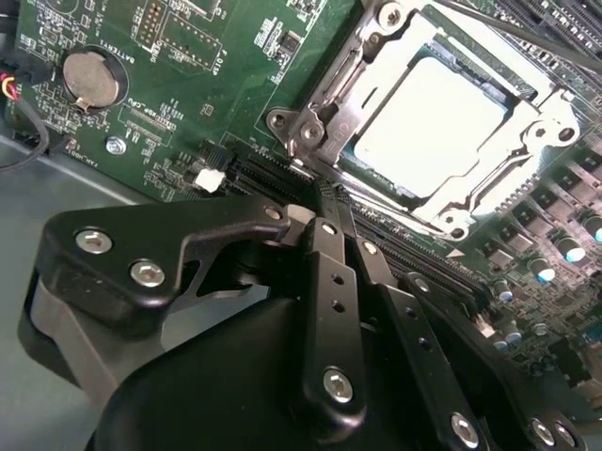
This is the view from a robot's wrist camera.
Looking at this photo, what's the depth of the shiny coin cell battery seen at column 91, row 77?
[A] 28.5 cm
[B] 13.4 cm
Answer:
[B]
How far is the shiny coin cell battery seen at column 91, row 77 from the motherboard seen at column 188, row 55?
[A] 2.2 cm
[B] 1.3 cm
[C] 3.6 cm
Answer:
[C]
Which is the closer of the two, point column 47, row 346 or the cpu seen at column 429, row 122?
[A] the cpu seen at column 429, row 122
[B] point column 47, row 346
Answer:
[B]
